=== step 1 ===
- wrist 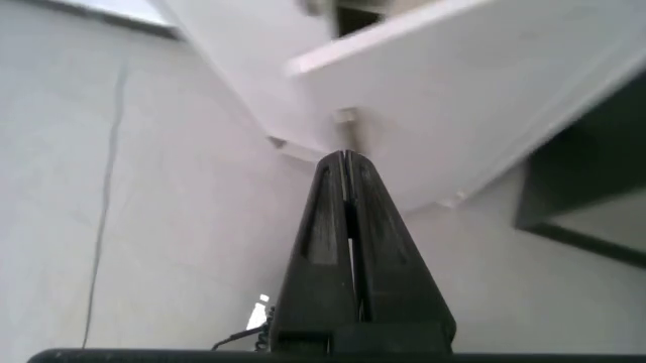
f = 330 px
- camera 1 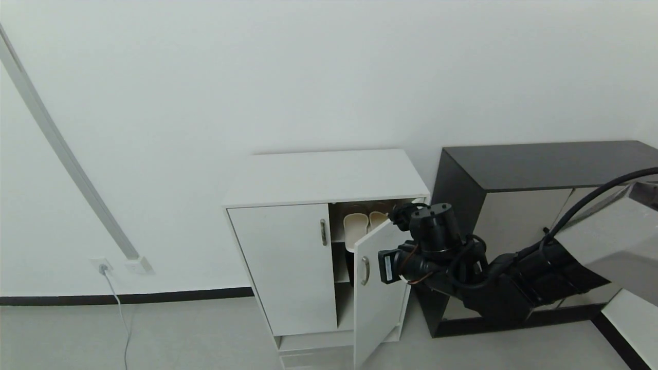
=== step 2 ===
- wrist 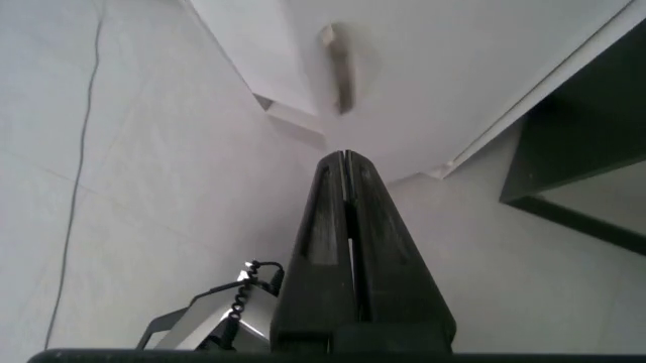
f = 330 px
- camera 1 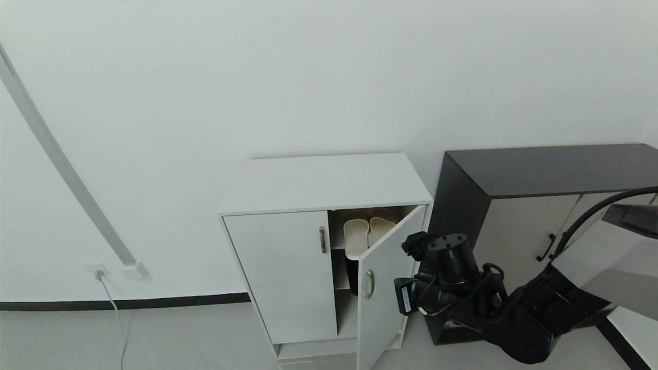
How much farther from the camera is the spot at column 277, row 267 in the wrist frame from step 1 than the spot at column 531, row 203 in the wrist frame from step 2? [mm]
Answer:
138 mm
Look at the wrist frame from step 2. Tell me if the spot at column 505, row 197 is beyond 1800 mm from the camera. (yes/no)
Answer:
No
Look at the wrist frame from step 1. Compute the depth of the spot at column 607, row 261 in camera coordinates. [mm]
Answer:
About 877 mm
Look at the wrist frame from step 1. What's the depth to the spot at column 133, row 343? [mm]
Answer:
About 960 mm
